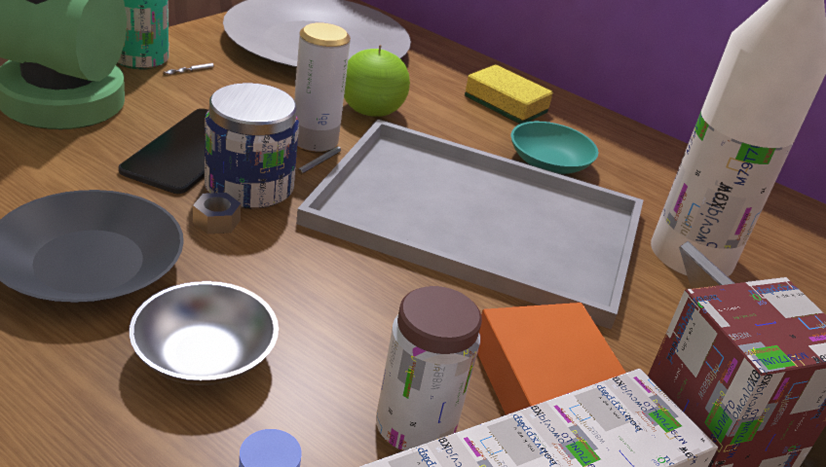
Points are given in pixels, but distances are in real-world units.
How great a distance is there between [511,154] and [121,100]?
17.73 inches

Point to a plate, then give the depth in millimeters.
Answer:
(285,19), 1224 millimeters

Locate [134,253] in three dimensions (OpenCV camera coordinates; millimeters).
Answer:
(-246, 18, 750)

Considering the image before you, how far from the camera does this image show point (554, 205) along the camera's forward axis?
92.5 cm

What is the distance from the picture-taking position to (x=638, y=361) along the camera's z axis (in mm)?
741

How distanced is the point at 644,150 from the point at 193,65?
22.81 inches

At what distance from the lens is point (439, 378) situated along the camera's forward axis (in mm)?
569

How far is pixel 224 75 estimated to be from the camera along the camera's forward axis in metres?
1.065

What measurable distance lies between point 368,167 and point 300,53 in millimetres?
141

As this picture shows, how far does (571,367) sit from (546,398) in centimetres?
4.4

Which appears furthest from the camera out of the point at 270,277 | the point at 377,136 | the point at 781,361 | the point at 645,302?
the point at 377,136

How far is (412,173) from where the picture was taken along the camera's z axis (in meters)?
0.934

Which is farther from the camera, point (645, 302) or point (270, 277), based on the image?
point (645, 302)

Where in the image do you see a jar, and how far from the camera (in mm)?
[251,144], 790 mm

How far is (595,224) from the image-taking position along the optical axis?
0.907m

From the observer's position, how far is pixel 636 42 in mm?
1095

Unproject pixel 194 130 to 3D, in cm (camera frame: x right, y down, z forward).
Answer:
(-23.9, -11.2, 92.8)

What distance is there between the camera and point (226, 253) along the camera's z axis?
776mm

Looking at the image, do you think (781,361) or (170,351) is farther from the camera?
(170,351)
